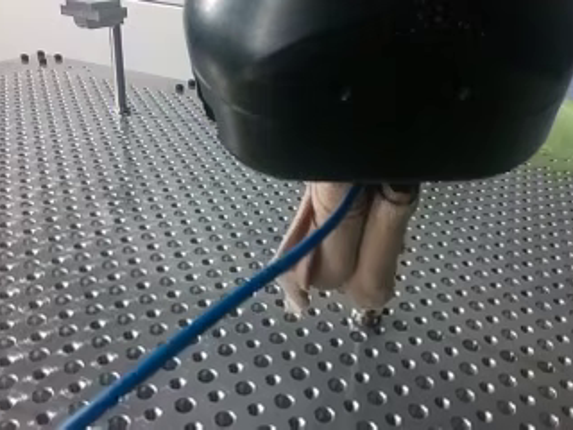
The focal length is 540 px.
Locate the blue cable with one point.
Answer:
(196, 328)

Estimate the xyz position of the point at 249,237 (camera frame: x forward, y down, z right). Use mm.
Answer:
(386, 16, -26)

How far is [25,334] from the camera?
287mm

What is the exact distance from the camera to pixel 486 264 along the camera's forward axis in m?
0.375

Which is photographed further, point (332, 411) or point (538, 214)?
point (538, 214)

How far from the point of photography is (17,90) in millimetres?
649

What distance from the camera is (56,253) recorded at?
35.4cm

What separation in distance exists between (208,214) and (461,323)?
0.655 feet

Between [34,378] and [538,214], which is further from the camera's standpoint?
[538,214]

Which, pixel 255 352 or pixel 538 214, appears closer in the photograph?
pixel 255 352

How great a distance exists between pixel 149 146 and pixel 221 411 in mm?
333

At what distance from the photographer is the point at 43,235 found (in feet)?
1.220

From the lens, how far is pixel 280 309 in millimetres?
317

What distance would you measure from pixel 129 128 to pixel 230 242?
0.808ft

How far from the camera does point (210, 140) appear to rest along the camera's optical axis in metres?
0.552

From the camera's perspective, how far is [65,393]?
254 millimetres

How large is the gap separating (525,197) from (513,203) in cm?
2.2

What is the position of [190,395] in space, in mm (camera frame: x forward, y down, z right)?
(256, 84, -45)
